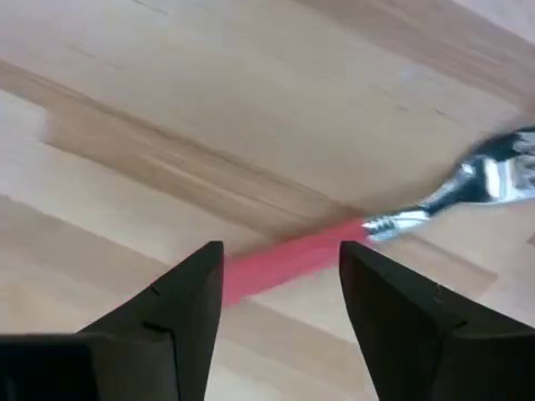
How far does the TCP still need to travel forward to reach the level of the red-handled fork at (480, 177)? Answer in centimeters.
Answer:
2.6 centimeters
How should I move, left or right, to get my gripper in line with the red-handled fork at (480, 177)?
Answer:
right
